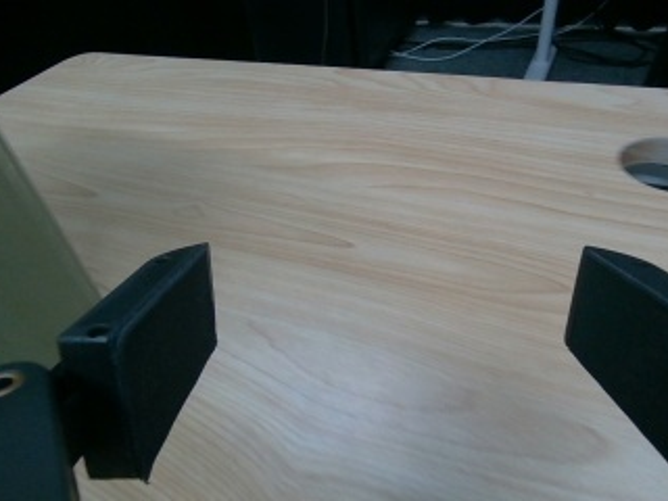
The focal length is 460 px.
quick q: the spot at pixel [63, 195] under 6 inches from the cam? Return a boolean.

false

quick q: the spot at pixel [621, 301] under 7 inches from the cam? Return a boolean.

true

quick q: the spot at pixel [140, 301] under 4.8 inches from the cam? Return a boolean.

true

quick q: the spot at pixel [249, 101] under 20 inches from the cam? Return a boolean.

true

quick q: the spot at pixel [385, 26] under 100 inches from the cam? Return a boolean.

true

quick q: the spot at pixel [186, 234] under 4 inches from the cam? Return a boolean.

false

